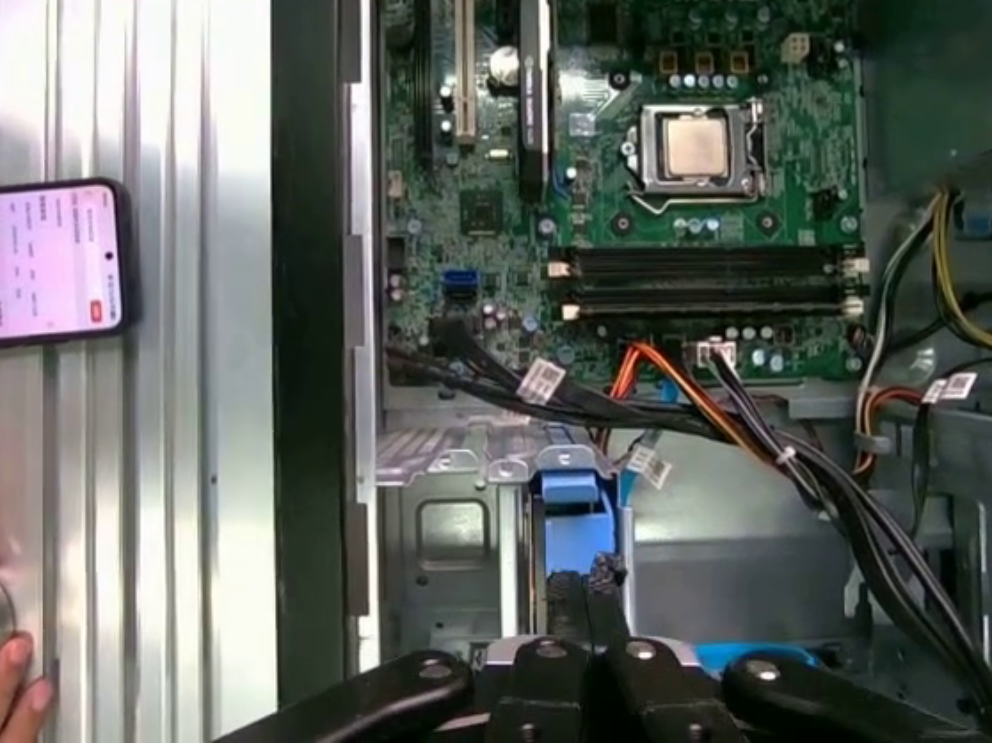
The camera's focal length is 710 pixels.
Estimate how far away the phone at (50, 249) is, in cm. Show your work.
True size ≈ 8.0 cm
Edge pixels: (45, 181), (57, 341)
Size in the image = √((57 − 45)² + (341 − 181)²) = 160 px
Distance from the camera = focal length × true size ÷ size in the image = 710 × 8.0 ÷ 160 = 35.5 cm
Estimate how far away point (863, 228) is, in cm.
37.0
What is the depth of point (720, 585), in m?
0.373
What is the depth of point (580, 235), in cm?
35.6
